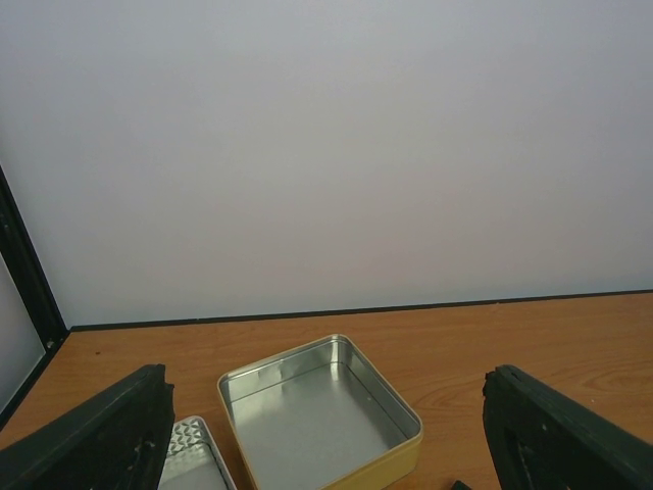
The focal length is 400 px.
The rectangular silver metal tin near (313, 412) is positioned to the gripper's left.
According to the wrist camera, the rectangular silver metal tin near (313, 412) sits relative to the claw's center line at 33 cm down.
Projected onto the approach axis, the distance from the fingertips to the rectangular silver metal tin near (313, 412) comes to 29 cm.
